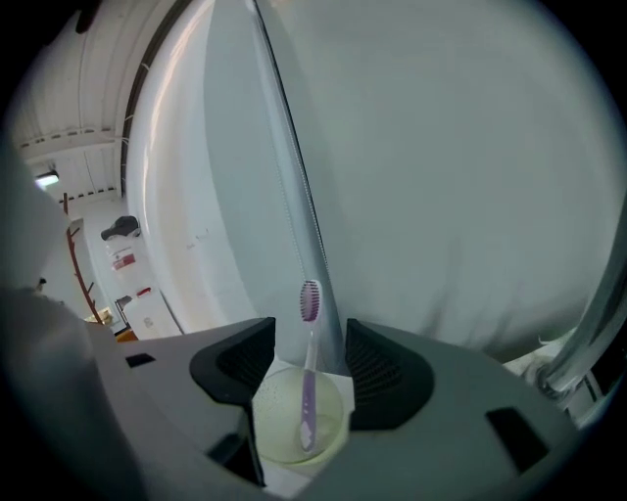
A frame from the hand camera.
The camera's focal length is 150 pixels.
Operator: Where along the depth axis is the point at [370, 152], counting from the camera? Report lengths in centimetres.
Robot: approx. 19.9 centimeters
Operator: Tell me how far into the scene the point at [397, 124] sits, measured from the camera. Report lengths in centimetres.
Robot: approx. 16.9 centimeters
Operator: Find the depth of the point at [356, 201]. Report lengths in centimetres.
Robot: approx. 23.1 centimeters
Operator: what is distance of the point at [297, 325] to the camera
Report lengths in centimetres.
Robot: approx. 21.2 centimeters
